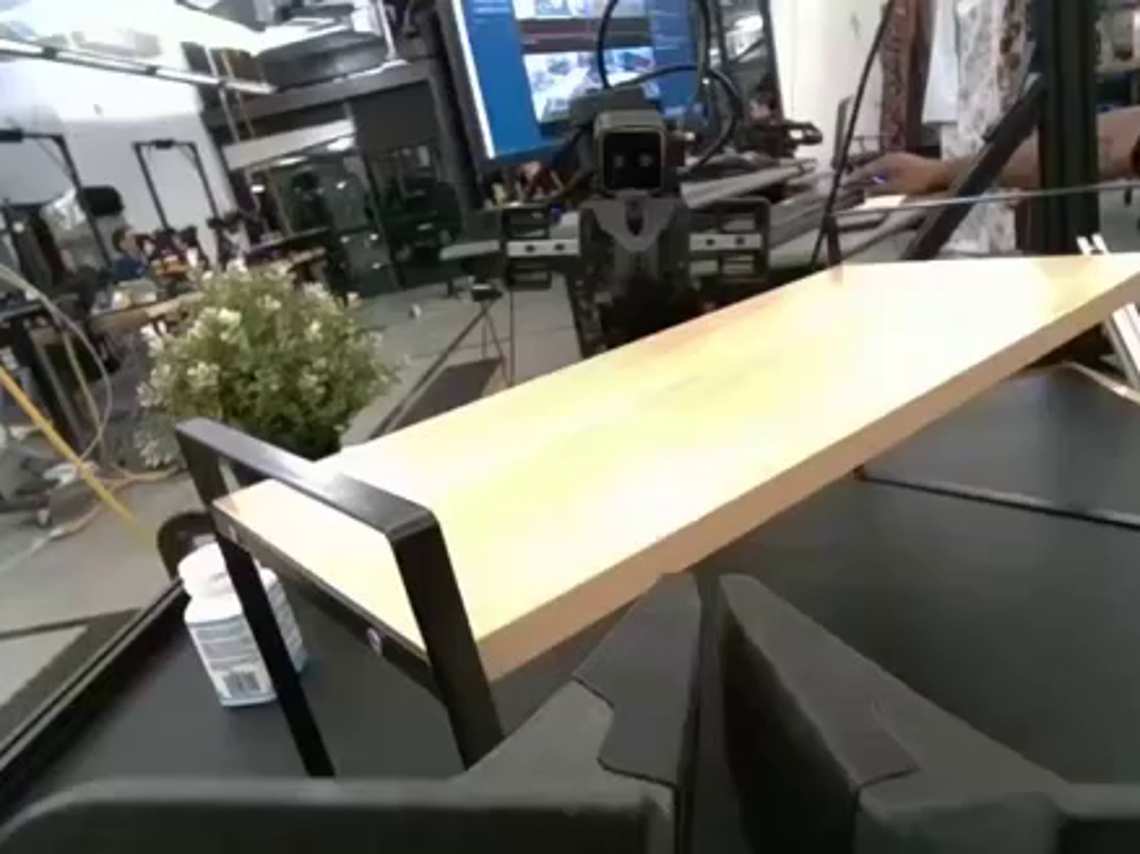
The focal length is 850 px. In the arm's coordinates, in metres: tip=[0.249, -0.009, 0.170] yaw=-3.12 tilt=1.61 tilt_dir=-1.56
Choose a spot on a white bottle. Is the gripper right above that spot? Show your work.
White bottle: at (217, 626)
Where the gripper would land: below the image
Error right in the image ~ -0.254 m
Error up in the image ~ 0.306 m
Image right, in the arm's axes = (cos(yaw), sin(yaw)) = (cos(-3.12), sin(-3.12)) = (-1.000, -0.022)
Image up, in the arm's axes = (-sin(yaw), cos(yaw)) = (0.022, -1.000)
Move = error right * image right + error up * image up = -0.254 * (-1.000, -0.022) + 0.306 * (0.022, -1.000) = (0.261, -0.300) m
Goal = tip + move = (0.249, -0.009) + (0.261, -0.300) = (0.510, -0.309) m
Distance to move = sqrt(0.261**2 + (-0.300)**2) = 0.398 m
Lined up (within 0.02 m)? 0.398 >= 0.02, so no
